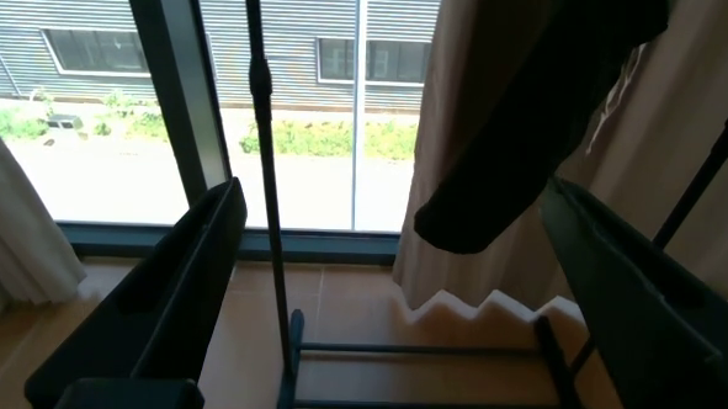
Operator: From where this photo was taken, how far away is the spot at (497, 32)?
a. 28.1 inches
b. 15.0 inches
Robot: a. 28.1 inches
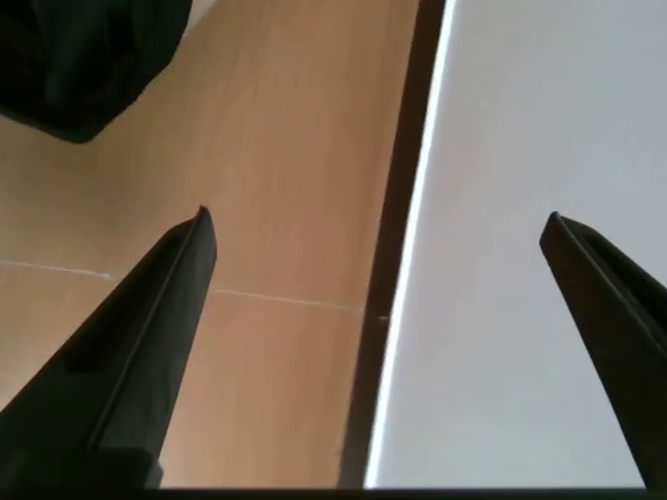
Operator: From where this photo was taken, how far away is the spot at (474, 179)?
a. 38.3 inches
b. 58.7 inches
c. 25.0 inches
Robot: c. 25.0 inches
